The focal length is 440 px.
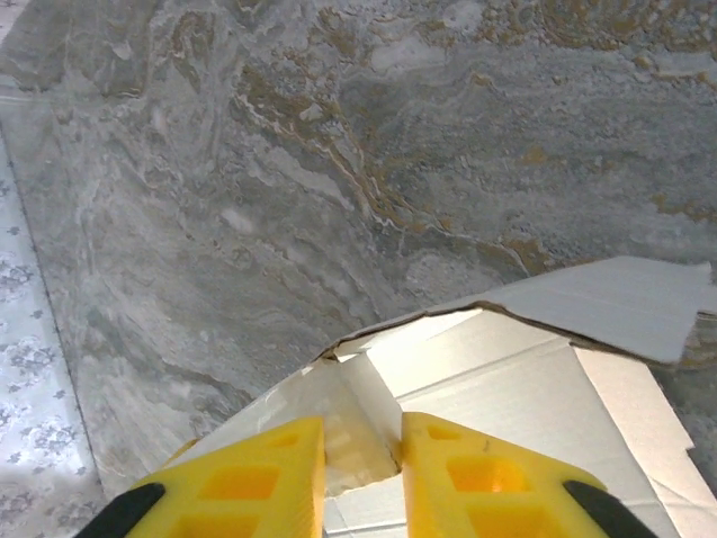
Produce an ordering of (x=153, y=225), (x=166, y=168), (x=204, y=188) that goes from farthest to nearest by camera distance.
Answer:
(x=153, y=225) > (x=166, y=168) > (x=204, y=188)

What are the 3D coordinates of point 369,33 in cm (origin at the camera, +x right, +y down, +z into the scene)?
(0.5, -11.3, 20.9)

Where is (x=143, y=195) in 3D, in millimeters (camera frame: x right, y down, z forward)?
(-182, -63, 371)

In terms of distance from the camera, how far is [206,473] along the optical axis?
0.068 m

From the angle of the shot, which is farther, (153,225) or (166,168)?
(153,225)

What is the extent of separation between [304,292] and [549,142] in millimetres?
163

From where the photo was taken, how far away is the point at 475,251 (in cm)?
19.9

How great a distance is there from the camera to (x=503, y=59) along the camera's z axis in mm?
174

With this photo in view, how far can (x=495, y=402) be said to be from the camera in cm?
19.3

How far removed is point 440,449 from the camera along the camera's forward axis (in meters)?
0.074

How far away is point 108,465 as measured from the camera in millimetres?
580

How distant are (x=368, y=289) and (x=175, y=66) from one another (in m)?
0.214

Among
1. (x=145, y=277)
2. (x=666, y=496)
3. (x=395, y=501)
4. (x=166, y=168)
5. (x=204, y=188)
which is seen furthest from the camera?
(x=145, y=277)

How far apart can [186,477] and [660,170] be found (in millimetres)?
169

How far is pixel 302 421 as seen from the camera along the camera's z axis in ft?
0.284

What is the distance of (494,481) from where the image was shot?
73 millimetres

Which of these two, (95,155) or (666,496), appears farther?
(95,155)

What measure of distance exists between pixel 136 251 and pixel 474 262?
0.325 metres

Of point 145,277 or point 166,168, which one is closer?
point 166,168

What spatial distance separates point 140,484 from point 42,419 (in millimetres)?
684

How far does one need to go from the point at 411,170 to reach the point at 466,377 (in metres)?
0.100

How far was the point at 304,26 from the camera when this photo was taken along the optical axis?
9.10 inches

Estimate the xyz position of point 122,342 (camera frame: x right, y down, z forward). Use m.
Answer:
(-0.252, 0.079, 0.465)
